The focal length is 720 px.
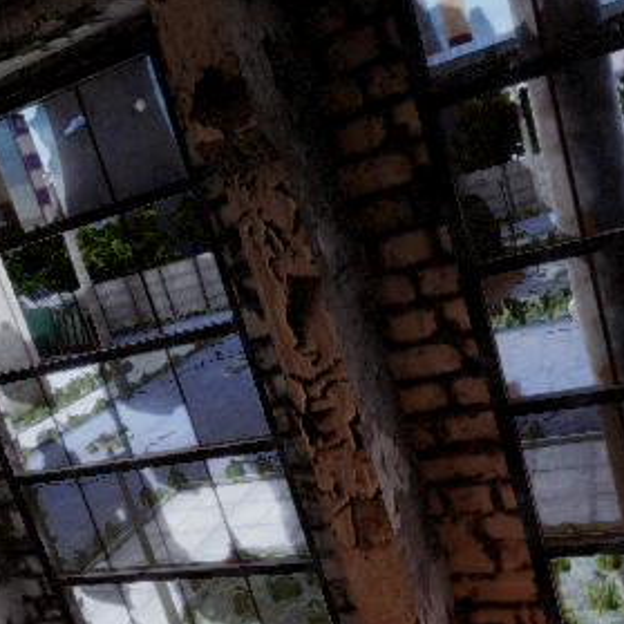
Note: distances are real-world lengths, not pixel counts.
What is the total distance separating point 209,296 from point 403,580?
143 ft

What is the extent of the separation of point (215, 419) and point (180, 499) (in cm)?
569

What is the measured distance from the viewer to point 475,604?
517 cm

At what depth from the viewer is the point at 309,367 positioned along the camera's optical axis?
4.23m

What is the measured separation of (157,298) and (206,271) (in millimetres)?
4302

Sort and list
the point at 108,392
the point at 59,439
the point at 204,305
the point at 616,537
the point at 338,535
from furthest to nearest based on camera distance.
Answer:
the point at 204,305
the point at 108,392
the point at 59,439
the point at 616,537
the point at 338,535

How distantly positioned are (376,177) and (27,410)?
27.9m

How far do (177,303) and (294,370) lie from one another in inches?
1762

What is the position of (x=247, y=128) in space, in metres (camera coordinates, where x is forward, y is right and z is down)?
(3.77, -0.34, -0.94)

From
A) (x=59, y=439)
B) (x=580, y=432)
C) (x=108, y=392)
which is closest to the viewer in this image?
(x=580, y=432)

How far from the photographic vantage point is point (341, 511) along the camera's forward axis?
4414mm

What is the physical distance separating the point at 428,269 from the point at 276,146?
4.45 ft

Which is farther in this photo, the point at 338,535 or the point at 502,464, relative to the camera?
the point at 502,464

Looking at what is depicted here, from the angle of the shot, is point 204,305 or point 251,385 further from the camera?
point 204,305

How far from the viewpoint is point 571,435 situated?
1286cm

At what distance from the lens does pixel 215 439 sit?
63.6 ft

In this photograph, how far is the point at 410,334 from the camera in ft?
15.8

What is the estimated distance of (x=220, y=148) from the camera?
12.8 ft

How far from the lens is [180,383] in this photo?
27.9 metres

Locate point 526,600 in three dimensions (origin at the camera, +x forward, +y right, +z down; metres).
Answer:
(5.01, 1.53, 2.07)

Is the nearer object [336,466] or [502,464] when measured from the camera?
[336,466]

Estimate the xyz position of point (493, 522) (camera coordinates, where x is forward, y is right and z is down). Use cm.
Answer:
(495, 127, 148)

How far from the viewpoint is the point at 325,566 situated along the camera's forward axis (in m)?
5.54
